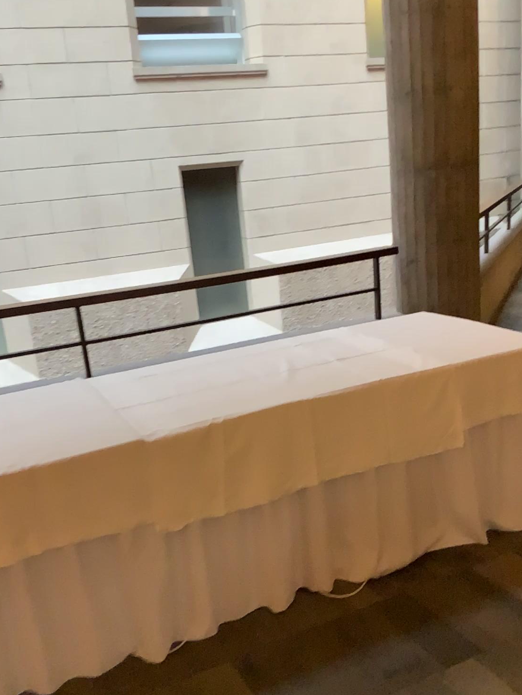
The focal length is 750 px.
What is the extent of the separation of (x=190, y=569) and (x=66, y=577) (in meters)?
0.41

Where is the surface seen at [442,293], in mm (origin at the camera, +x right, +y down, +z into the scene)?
(1108, -331, 4589)

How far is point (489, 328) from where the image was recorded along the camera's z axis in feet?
10.7

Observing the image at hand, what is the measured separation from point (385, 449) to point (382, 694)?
2.78ft

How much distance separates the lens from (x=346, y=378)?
8.82 ft

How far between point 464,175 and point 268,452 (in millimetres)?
2690

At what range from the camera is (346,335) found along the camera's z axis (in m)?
3.40

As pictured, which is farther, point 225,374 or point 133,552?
point 225,374

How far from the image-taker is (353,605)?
8.48 ft

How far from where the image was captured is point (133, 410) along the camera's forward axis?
8.39 ft

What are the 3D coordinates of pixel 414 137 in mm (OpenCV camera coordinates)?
(907, -1244, 4490)

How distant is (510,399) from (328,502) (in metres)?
0.85

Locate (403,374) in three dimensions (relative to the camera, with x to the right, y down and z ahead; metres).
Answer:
(0.51, 0.10, 2.70)

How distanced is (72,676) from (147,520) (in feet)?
1.81

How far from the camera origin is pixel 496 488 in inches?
116

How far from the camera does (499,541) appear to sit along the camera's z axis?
9.65ft

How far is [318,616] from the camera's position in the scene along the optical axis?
254cm

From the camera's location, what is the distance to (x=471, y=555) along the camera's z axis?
285 centimetres

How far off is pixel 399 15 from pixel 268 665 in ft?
11.8
